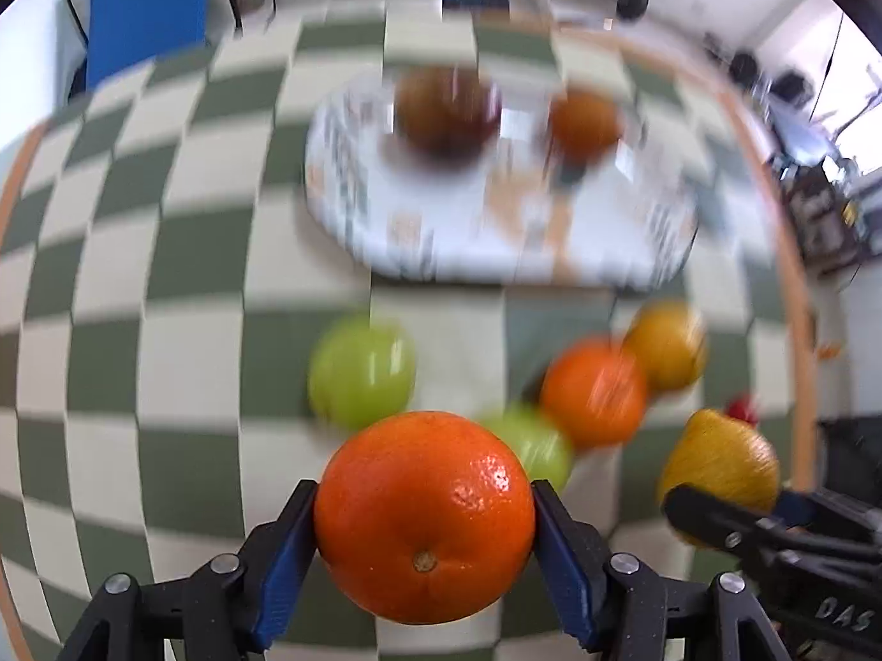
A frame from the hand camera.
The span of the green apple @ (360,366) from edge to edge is 5.3 centimeters.
